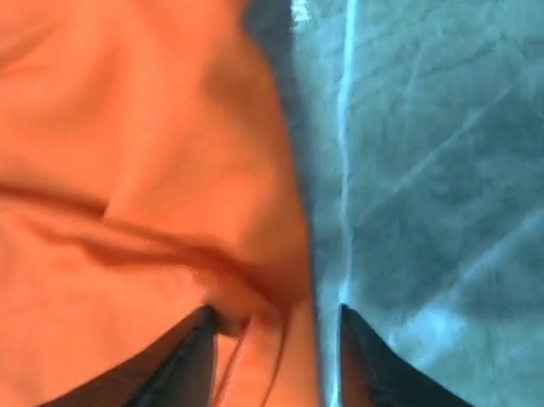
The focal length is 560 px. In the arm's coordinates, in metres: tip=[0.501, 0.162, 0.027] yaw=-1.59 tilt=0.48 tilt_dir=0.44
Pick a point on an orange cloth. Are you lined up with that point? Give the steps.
Orange cloth: pixel (60, 165)
Where the gripper would land: (282, 306)
Offset right in the image ≈ -0.057 m
Offset up in the image ≈ 0.039 m
Image right, in the arm's axes = (cos(yaw), sin(yaw)) = (cos(-1.59), sin(-1.59)) = (-0.019, -1.000)
Image up, in the arm's axes = (-sin(yaw), cos(yaw)) = (1.000, -0.019)
Move = offset right × image right + offset up × image up = -0.057 × (-0.019, -1.000) + 0.039 × (1.000, -0.019) = (0.040, 0.056) m
Target = tip + move = (0.501, 0.162) + (0.040, 0.056) = (0.541, 0.218) m
Distance to move = √(0.040² + 0.056²) = 0.069 m
Lined up (within 0.02 m)? 0.069 ≥ 0.02, so no
